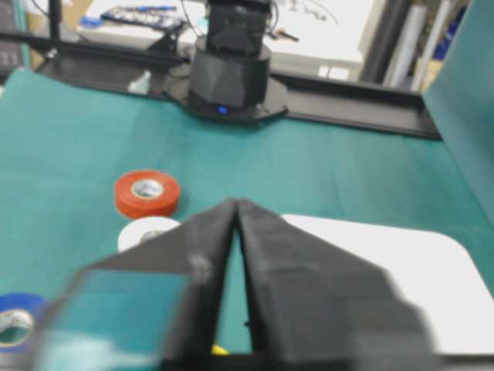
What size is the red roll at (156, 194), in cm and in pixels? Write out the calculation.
True span ≈ 7.1 cm
Edge pixels: (115, 194), (179, 194)
Apparent span = 179 − 115 = 64 px
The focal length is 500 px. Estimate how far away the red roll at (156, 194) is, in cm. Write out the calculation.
Distance from the camera = focal length × true span ÷ apparent span = 500 × 7.1 ÷ 64 = 55.5 cm
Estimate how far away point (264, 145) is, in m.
0.738
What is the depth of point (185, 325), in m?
0.078
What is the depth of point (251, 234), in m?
0.115
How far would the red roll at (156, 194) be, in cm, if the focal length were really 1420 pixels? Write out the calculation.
Distance from the camera = focal length × true span ÷ apparent span = 1420 × 7.1 ÷ 64 = 157.5 cm
